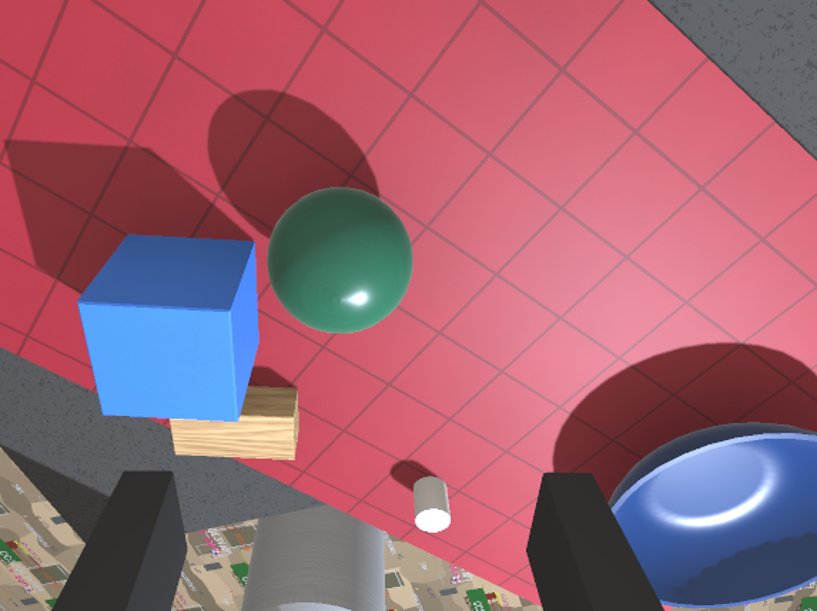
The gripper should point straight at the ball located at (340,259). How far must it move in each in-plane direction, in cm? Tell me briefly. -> I'd say 0.5cm to the left and 0.5cm up.
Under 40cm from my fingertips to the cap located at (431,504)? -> Yep.
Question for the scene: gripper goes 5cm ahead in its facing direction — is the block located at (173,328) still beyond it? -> Yep.
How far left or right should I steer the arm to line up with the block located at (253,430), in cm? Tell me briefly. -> My estimate is 4.5cm to the left.
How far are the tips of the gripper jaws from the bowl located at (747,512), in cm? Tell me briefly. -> That's about 29.3cm.
